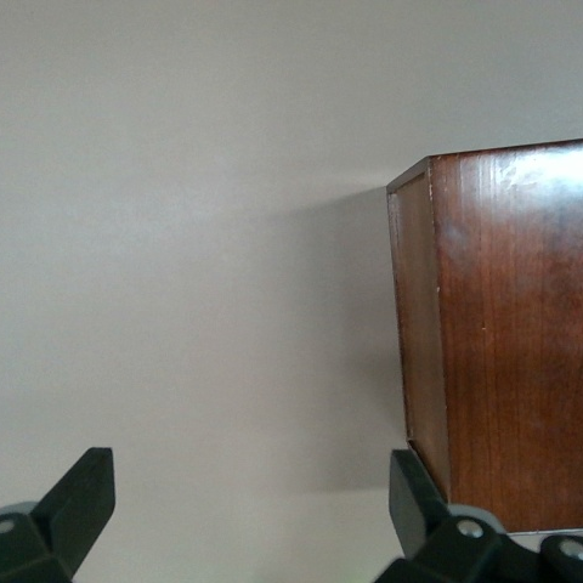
### how much do i slide the jaws over and up or down so they're lined up on the wooden box at pixel [528, 248]
(in centimetres) No need to be exact.
22 cm right; 8 cm up

### Would the hand remain short of the wooden box at pixel [528, 248] following a 20 cm forward move along its axis?
Yes

